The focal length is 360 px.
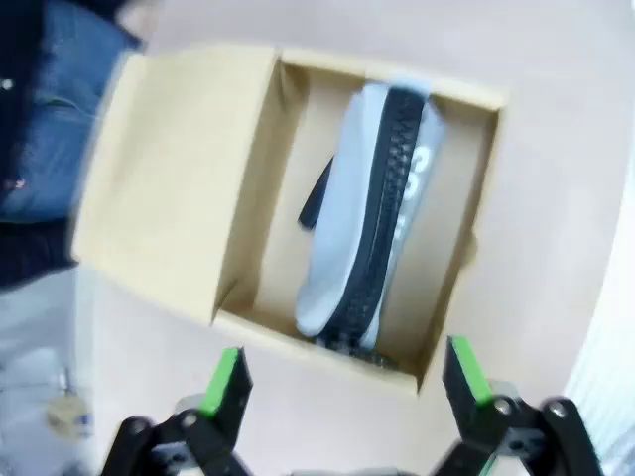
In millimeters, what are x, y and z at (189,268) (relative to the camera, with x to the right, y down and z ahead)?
(-111, 21, 293)

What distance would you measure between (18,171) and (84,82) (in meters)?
0.156

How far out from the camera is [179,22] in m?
0.377

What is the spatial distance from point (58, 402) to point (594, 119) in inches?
93.53

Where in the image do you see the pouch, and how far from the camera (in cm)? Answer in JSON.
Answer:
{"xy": [362, 213], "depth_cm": 23.7}

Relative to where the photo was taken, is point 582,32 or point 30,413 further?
point 30,413

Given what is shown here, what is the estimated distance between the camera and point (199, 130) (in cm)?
28.6

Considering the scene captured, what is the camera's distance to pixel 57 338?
1.582 metres

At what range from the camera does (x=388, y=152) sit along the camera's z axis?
0.754 feet

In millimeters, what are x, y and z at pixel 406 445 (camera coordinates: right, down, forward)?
(97, 224, 347)

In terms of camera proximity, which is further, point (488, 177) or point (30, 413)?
point (30, 413)

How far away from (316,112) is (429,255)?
180 mm

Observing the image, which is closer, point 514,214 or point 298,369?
point 514,214

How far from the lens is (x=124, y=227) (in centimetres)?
31.7

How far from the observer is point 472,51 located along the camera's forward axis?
304mm

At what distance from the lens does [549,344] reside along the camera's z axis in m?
0.308

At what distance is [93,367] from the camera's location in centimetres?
44.6

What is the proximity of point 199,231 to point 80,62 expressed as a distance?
0.351m
